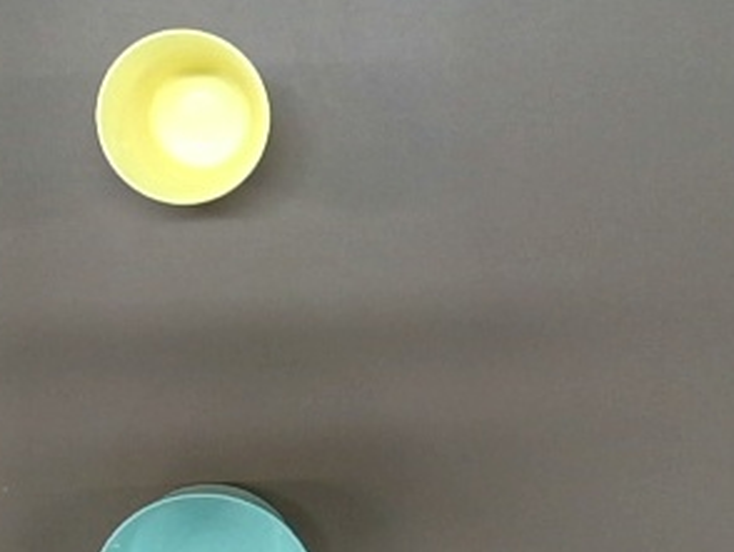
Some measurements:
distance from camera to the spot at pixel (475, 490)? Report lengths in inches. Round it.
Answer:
I'd say 22 inches.
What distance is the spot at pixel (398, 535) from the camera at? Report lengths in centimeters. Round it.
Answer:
Maybe 55 centimeters.
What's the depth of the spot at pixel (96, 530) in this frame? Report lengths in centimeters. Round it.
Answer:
54 centimeters from the camera.
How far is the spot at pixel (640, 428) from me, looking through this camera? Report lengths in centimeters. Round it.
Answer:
The spot at pixel (640, 428) sits about 55 centimeters away.
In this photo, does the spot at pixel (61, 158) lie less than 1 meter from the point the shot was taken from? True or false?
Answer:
True.
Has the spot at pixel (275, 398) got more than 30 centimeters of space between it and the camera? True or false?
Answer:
True.
